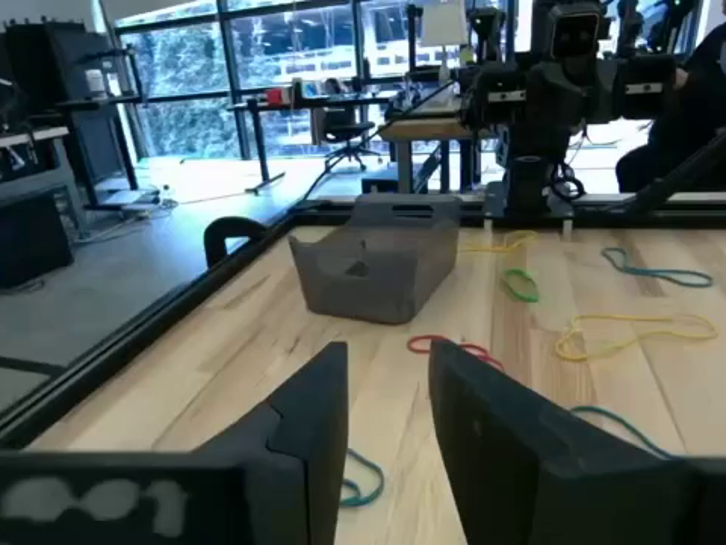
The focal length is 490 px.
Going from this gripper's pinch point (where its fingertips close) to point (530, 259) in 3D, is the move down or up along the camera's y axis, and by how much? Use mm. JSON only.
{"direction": "up", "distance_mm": 36}

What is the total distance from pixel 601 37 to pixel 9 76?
4.586 meters

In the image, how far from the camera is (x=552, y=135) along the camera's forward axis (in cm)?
64.5

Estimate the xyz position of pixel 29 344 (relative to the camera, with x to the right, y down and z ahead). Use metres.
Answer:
(-1.582, 0.340, 2.249)

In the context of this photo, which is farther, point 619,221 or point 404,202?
point 619,221

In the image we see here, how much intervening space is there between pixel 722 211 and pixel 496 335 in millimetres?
442

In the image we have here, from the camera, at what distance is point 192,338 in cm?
48.8

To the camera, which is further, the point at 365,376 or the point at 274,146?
the point at 274,146

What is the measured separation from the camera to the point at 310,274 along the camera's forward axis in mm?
502

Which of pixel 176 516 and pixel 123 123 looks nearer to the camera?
pixel 176 516

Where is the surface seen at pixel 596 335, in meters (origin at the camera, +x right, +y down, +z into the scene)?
(0.206, 0.056, 0.438)

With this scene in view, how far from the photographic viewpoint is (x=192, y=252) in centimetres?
324.9

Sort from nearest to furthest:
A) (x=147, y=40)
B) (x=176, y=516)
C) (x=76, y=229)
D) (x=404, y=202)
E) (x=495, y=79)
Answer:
(x=176, y=516)
(x=495, y=79)
(x=404, y=202)
(x=76, y=229)
(x=147, y=40)

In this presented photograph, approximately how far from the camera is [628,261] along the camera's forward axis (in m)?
0.581

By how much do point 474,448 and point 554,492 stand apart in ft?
0.075

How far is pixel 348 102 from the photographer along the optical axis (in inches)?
146.26

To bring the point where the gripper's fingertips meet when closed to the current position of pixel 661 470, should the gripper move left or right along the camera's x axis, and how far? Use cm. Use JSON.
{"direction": "right", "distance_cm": 1.8}

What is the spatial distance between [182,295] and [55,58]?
4.485m

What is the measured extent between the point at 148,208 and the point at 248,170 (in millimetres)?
1039

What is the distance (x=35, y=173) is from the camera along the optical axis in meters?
3.306

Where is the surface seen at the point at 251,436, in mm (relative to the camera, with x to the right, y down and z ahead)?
(-15, 21, 63)

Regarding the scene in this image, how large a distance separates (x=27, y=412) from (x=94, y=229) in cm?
401.9

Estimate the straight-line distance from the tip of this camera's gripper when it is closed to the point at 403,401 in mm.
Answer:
277

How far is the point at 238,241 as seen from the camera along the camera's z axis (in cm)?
73.2

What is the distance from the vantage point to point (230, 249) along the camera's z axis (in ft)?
2.375

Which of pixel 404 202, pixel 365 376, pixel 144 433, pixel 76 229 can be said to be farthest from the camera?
pixel 76 229

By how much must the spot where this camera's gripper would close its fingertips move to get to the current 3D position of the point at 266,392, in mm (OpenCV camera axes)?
(-85, 78, 287)
